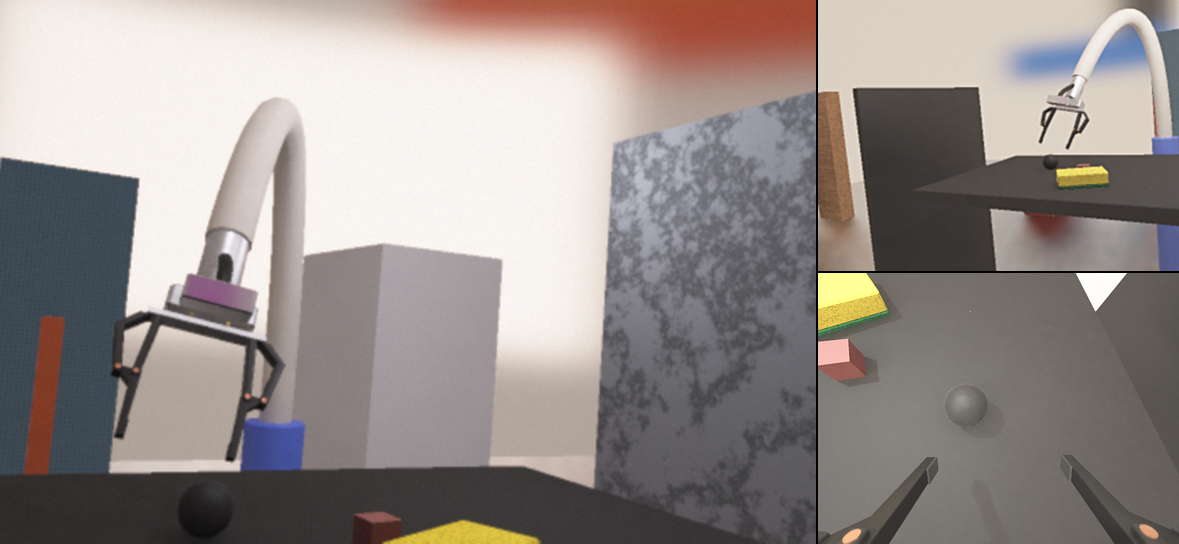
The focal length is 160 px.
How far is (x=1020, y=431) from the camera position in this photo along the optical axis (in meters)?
0.181

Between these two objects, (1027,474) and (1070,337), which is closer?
(1027,474)

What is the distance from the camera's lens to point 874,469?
0.472ft

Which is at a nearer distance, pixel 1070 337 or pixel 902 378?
pixel 902 378

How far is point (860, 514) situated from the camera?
5.19 inches

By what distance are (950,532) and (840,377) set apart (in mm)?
184

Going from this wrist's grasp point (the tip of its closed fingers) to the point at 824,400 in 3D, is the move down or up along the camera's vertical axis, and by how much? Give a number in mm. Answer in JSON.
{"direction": "up", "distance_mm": 45}

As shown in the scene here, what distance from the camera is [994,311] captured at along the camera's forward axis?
9.42 inches

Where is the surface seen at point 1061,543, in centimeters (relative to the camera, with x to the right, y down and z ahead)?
(5.9, 12.7, 15.0)

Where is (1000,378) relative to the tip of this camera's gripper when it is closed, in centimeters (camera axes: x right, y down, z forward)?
(0.2, -7.5, 9.1)

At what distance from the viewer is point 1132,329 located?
0.364 metres

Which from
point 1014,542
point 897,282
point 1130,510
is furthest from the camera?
point 897,282

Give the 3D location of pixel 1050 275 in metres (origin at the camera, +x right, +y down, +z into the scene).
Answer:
(0.096, -0.246, 0.296)

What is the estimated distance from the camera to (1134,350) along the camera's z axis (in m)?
0.365

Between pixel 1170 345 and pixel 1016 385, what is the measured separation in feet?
1.100

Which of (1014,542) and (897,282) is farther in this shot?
(897,282)

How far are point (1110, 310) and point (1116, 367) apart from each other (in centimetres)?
27.1

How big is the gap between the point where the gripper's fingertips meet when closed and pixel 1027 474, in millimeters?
71

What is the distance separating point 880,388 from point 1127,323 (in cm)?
50.5

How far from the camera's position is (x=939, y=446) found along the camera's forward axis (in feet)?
0.526

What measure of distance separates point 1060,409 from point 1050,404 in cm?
1.3

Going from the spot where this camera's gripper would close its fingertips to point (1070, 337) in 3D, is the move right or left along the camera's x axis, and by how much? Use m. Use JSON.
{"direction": "right", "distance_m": 0.113}

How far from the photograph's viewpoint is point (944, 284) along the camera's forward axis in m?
0.240

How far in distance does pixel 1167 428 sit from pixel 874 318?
53.3 cm

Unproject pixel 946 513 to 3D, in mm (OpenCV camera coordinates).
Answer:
(-47, 94, 142)

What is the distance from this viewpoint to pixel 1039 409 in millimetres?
195

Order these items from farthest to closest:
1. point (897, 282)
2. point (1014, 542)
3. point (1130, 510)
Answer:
point (897, 282) → point (1130, 510) → point (1014, 542)
